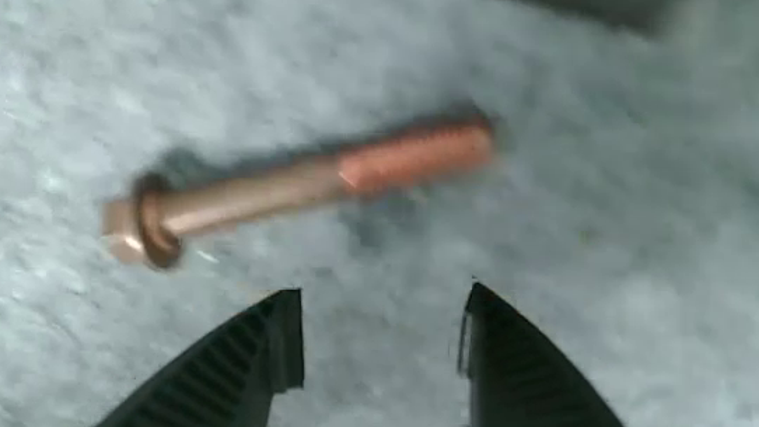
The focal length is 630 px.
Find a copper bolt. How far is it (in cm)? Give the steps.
Position in the image: (146, 224)
Edges: (105, 239), (467, 121)
Size in pixels = sqrt((467 - 105)^2 + (239 - 121)^2) = 381 px
Actual size ≈ 7.5 cm
Distance = focal length * actual size / size in pixels = 630 * 7.5 / 381 = 12.4 cm
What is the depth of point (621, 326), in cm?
13.7
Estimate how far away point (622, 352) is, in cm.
14.1
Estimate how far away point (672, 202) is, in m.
0.119
